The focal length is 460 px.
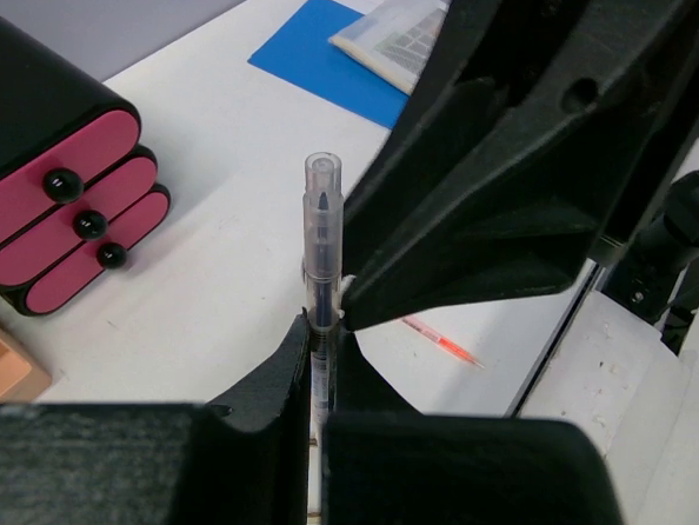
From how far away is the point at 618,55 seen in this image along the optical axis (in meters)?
0.104

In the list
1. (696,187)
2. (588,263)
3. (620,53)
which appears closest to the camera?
(620,53)

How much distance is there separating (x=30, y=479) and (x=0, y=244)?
44.9 centimetres

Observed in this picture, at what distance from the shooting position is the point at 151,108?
0.648 meters

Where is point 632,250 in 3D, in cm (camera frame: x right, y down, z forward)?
(35.8, -1.6, 58.1)

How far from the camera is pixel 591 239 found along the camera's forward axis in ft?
0.457

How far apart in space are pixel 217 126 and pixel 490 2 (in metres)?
0.574

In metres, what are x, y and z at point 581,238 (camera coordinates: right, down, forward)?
(0.071, -0.007, 0.141)

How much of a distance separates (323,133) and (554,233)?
21.59 inches

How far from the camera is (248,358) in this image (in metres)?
0.482

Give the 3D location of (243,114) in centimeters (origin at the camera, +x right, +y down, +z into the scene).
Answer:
(-15.3, -21.1, 65.9)

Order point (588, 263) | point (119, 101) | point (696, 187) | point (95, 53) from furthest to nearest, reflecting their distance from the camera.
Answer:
point (95, 53), point (588, 263), point (696, 187), point (119, 101)

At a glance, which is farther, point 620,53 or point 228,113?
point 228,113

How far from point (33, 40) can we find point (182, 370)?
1.194 ft

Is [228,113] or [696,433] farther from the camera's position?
[228,113]

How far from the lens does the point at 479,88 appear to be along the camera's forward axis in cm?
13.5

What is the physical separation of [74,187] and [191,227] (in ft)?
0.574

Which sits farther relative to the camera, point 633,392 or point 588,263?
point 588,263

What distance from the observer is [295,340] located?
4.65 inches

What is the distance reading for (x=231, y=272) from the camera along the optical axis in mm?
531

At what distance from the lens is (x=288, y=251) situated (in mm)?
552

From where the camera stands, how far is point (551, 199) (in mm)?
139

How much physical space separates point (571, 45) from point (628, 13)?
0.012 metres
